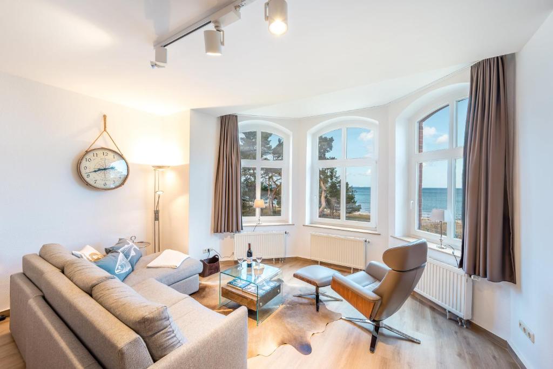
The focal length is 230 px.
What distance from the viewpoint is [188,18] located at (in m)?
1.55

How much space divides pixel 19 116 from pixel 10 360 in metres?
2.39

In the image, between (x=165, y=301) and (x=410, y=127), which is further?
(x=410, y=127)

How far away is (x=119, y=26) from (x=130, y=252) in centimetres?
240

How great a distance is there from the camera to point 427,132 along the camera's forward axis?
323cm

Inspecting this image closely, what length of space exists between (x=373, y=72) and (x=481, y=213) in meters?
1.70

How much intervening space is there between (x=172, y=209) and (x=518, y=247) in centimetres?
423

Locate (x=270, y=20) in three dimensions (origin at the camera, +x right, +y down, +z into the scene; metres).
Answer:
(-0.03, -0.91, 1.26)

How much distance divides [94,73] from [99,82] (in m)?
0.26

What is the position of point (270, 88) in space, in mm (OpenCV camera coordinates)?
(-75, -1153, 2709)

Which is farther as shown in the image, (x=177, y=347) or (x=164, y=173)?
(x=164, y=173)

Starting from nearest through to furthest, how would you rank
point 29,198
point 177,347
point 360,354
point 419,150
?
point 177,347 → point 360,354 → point 29,198 → point 419,150

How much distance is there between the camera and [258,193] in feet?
14.7

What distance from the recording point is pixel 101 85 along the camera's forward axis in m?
2.69

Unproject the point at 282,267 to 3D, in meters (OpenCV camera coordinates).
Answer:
(0.10, 1.47, 4.01)

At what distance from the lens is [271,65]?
2180 millimetres

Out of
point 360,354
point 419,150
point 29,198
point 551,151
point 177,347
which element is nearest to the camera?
point 177,347

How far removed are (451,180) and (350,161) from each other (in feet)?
5.16

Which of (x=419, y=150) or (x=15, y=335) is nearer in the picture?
(x=15, y=335)

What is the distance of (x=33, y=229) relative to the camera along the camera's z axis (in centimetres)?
258

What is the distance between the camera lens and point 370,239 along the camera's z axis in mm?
3670

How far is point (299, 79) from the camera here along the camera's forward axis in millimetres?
2475

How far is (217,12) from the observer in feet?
4.72
